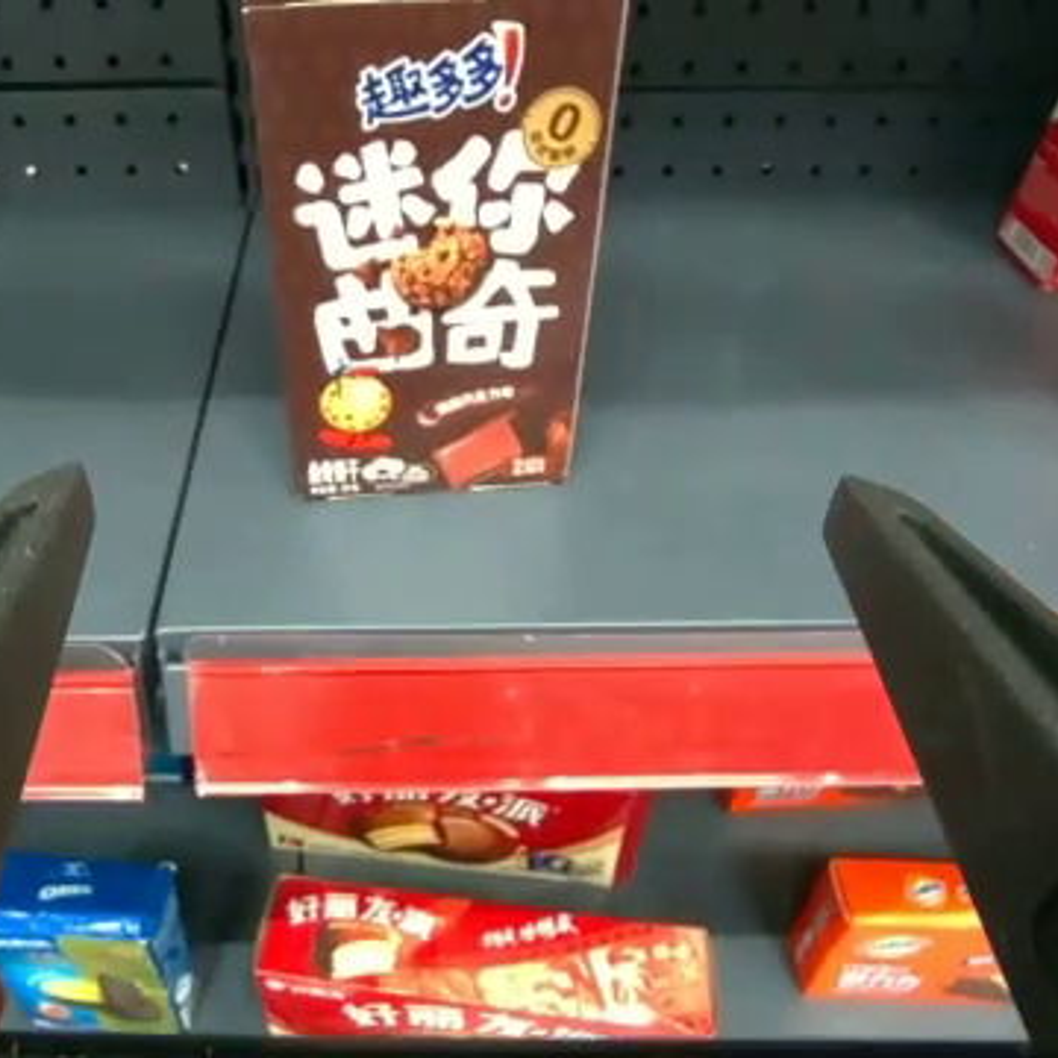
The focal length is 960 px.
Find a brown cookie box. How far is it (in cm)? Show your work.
Pixel: (427, 251)
Edge pixels: (274, 249), (595, 249)
Apparent size = 595 - 274 = 321 px
Actual size ≈ 8.5 cm
Depth = focal length · actual size / apparent size = 960 · 8.5 / 321 = 25.4 cm
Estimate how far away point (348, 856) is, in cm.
64.2
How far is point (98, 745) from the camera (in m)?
0.270
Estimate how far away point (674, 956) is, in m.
0.488
